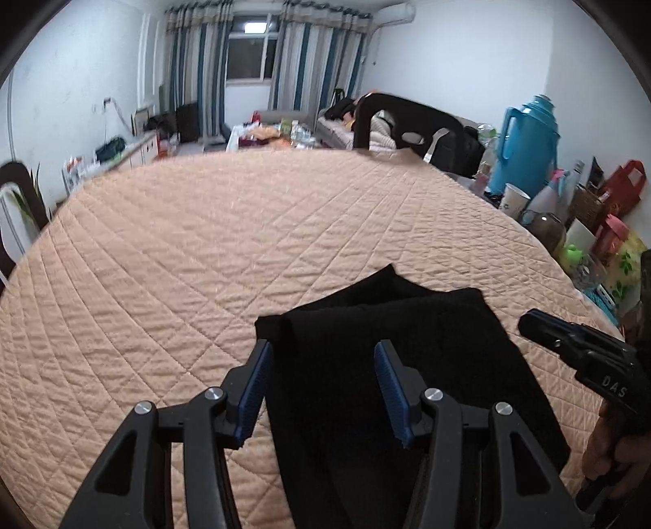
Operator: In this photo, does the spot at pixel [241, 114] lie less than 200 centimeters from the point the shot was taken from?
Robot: no
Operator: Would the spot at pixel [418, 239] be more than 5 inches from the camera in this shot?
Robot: yes
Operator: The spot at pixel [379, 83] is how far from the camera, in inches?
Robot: around 113.2 inches
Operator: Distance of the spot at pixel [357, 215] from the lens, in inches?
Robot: around 12.9 inches
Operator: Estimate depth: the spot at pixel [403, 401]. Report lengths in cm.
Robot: around 7.4 centimeters
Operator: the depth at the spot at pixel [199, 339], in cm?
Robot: around 16.9 centimeters
